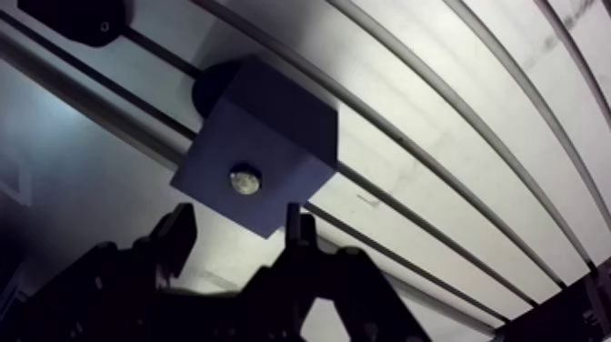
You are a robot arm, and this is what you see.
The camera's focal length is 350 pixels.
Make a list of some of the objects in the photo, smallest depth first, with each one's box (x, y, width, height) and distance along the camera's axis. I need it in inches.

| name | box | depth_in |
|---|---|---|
| blue cube | [172, 58, 166, 179] | 7.2 |
| silver round knob | [229, 165, 33, 31] | 7.7 |
| metal rod | [123, 27, 78, 52] | 8.7 |
| black plastic part | [192, 60, 52, 58] | 8.9 |
| metal rod | [326, 0, 236, 287] | 9.4 |
| metal rod | [0, 33, 182, 137] | 9.8 |

